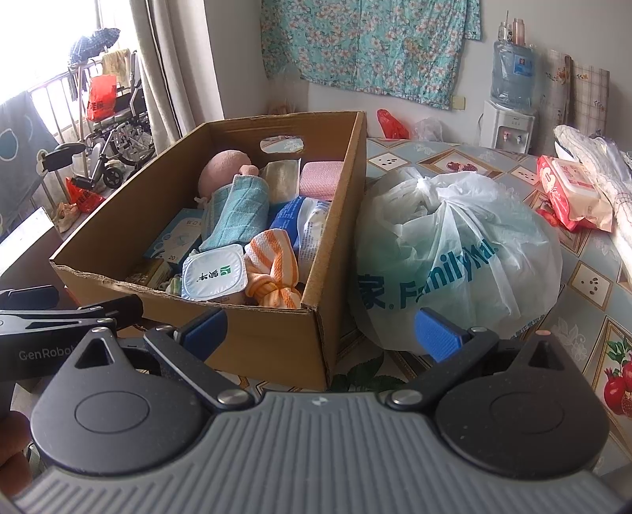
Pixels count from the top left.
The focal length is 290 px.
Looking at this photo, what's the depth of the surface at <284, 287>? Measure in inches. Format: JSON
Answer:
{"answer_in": 8.7}
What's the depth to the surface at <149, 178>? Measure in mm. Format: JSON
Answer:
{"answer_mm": 350}
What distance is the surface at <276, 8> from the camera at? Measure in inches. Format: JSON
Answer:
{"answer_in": 57.5}
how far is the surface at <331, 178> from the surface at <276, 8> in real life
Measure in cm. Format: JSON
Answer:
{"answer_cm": 179.7}
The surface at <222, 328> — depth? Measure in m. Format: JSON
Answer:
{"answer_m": 0.114}
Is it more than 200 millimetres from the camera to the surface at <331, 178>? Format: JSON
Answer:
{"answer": true}
